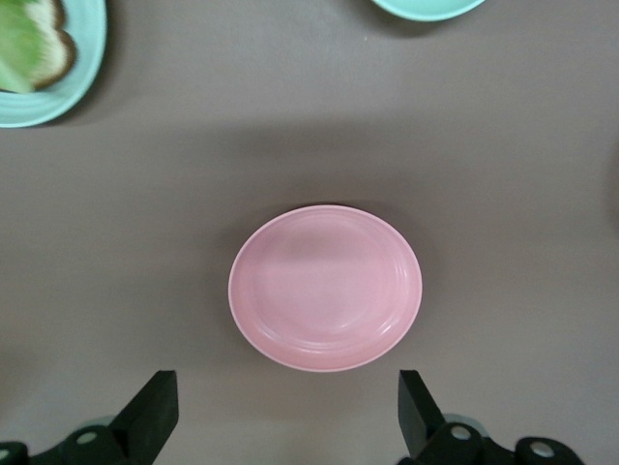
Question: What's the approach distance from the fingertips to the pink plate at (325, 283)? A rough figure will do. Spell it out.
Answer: Twenty-four centimetres

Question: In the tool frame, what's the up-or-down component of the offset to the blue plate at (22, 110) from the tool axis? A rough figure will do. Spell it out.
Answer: Sixteen centimetres up

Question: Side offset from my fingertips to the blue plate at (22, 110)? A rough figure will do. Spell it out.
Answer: Twenty-four centimetres to the left

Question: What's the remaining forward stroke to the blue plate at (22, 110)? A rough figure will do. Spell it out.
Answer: Seventeen centimetres

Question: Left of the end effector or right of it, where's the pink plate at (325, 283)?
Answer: Right

